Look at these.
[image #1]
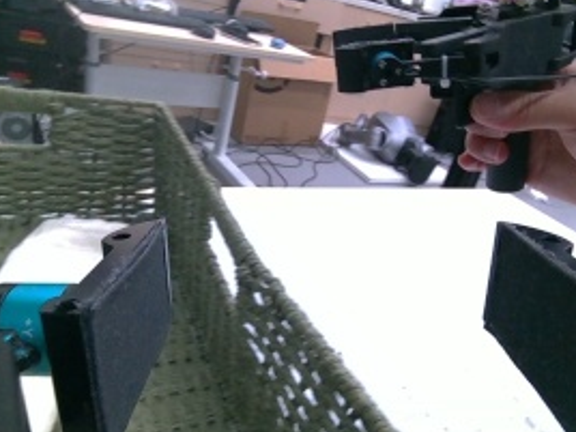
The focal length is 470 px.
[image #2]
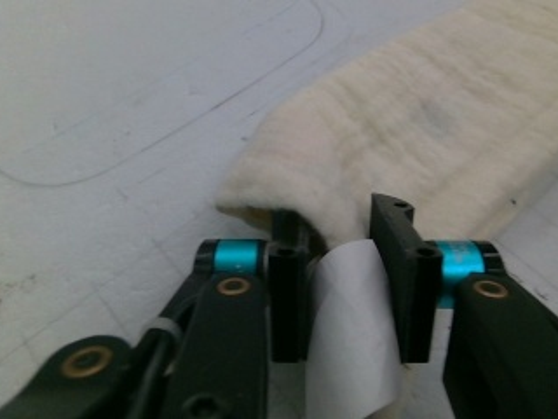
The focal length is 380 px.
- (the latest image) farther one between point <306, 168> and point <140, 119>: point <140, 119>
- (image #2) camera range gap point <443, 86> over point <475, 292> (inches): 2.4
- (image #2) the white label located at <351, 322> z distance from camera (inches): 2.9
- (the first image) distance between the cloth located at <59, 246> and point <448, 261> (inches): 15.8
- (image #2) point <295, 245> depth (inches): 3.0
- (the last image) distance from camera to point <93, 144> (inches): 5.2
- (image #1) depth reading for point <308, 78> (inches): 99.7
